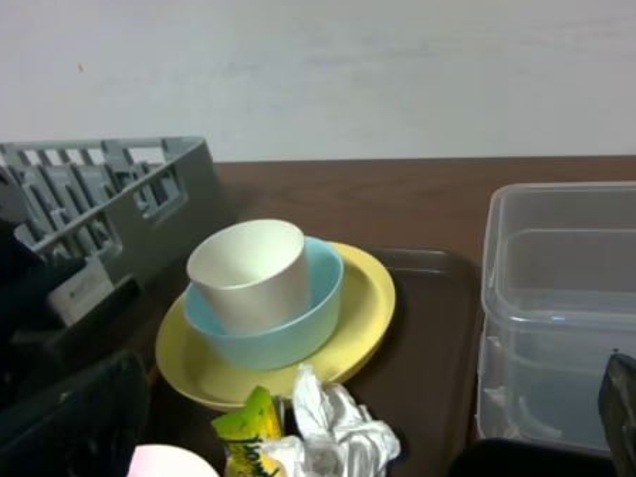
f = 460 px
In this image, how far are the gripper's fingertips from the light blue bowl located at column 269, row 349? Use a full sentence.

The light blue bowl located at column 269, row 349 lies roughly 8.8 in from the fingertips.

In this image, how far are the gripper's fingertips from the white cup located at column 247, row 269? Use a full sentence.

The white cup located at column 247, row 269 lies roughly 9.5 in from the fingertips.

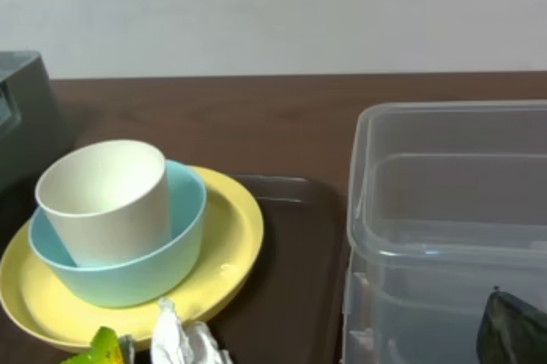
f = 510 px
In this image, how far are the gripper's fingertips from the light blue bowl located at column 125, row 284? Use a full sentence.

The light blue bowl located at column 125, row 284 lies roughly 8.8 in from the fingertips.

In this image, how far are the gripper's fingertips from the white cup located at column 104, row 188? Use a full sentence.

The white cup located at column 104, row 188 lies roughly 9.4 in from the fingertips.

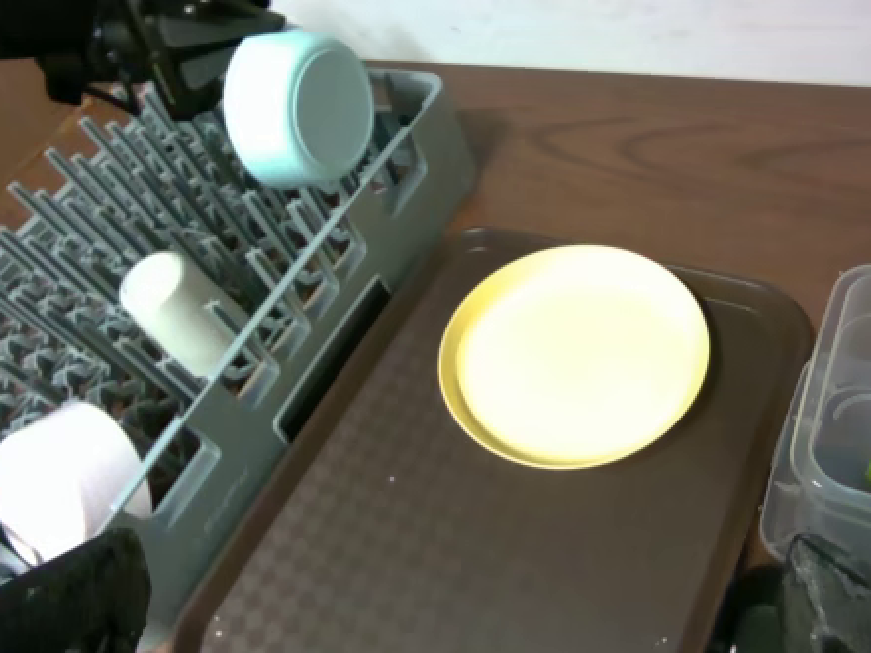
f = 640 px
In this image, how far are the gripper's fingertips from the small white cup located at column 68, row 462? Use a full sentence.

The small white cup located at column 68, row 462 lies roughly 15.2 in from the fingertips.

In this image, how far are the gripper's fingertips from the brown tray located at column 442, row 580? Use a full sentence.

The brown tray located at column 442, row 580 lies roughly 12.6 in from the fingertips.

